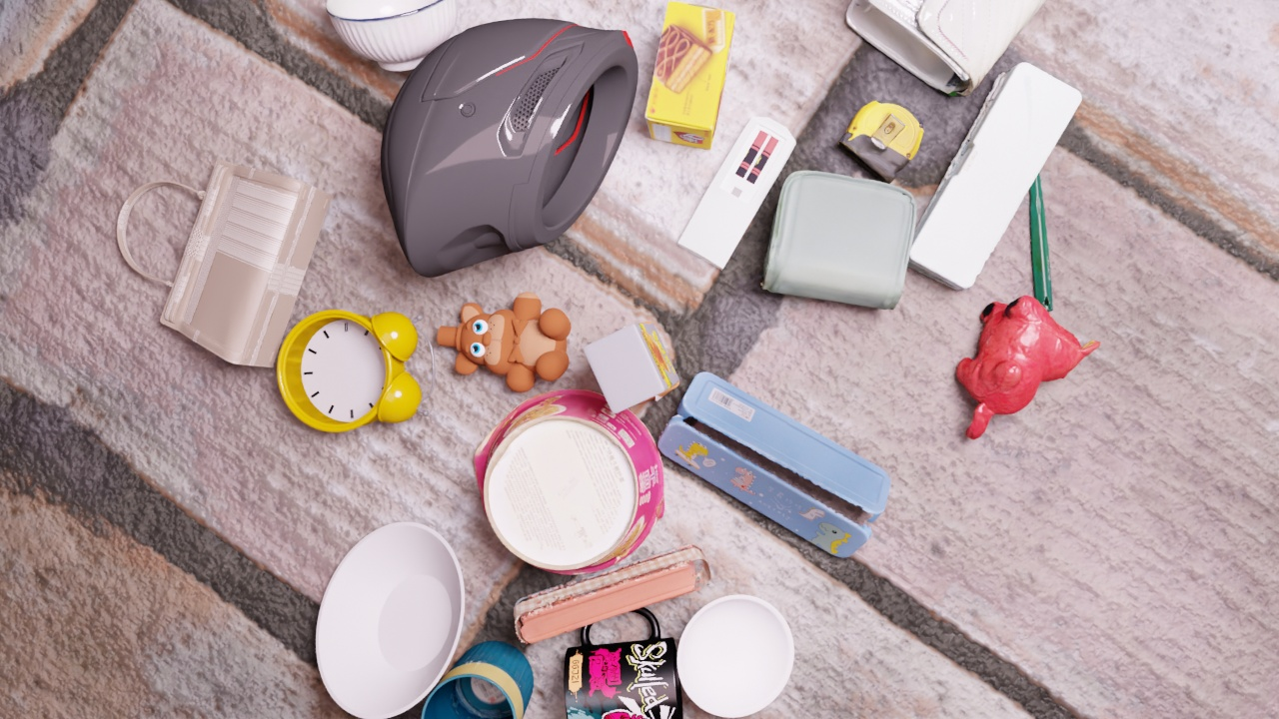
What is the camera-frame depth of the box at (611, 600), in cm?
84.8
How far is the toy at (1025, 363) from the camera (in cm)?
81.3
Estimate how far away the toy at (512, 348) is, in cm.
84.9
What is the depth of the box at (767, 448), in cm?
85.0
